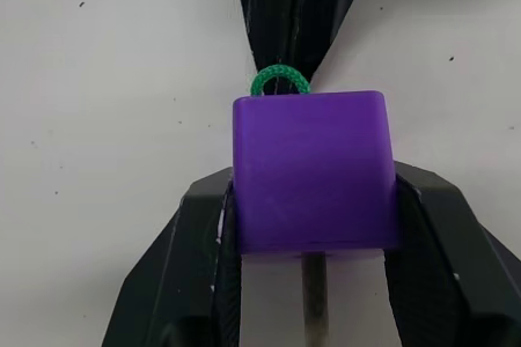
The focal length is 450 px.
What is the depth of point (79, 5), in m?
0.123
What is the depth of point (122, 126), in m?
0.112
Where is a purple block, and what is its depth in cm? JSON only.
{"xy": [312, 172], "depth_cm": 7.9}
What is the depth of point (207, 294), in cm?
6.0
